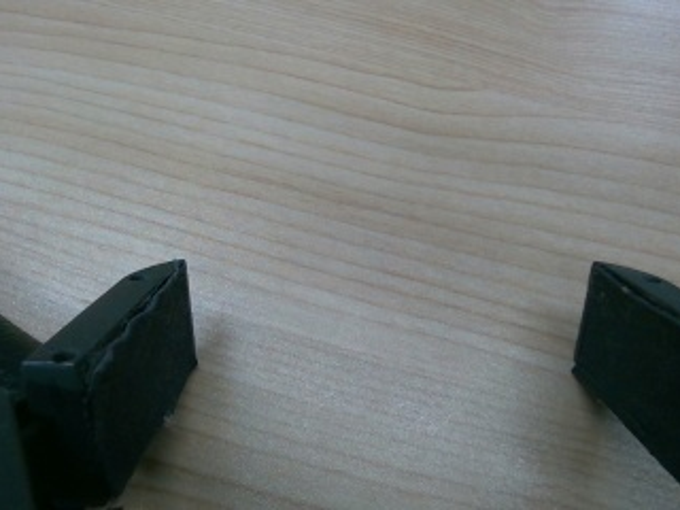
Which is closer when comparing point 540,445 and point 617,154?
point 540,445

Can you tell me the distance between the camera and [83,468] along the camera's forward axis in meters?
0.061

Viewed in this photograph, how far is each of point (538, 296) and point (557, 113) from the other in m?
0.059

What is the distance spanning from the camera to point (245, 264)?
0.357 feet

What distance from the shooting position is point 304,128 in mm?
129

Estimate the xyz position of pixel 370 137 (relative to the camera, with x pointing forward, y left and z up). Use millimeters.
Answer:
(128, -9, 33)

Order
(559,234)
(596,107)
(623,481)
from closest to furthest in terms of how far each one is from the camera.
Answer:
(623,481), (559,234), (596,107)

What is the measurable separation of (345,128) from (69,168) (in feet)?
0.248

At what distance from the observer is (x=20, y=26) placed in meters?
0.153

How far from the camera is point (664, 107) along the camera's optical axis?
13.2cm

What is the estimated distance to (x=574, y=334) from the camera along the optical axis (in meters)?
0.100

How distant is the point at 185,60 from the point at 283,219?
0.068m

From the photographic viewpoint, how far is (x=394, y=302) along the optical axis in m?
0.104

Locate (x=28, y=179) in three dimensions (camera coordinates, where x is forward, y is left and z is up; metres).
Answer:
(0.122, 0.083, 0.020)

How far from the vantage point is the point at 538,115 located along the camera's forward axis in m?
0.131

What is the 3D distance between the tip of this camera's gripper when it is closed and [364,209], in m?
0.021

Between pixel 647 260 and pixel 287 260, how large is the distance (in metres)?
0.085

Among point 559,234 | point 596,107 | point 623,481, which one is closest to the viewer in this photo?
point 623,481

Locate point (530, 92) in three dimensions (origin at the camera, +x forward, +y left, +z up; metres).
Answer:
(0.135, -0.056, 0.048)

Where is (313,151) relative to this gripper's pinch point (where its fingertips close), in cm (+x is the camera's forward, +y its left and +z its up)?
(1.3, 1.7, 3.6)

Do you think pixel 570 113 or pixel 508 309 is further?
pixel 570 113

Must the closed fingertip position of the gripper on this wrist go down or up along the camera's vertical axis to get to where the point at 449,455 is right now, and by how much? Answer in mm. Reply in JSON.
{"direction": "down", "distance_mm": 30}

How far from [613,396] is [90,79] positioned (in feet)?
0.517

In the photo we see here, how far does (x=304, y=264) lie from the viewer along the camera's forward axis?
4.28 inches

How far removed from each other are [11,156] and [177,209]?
0.171ft

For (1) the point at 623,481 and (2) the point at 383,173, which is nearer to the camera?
(1) the point at 623,481

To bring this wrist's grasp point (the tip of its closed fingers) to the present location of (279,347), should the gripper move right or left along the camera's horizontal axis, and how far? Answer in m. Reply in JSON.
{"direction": "left", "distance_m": 0.023}
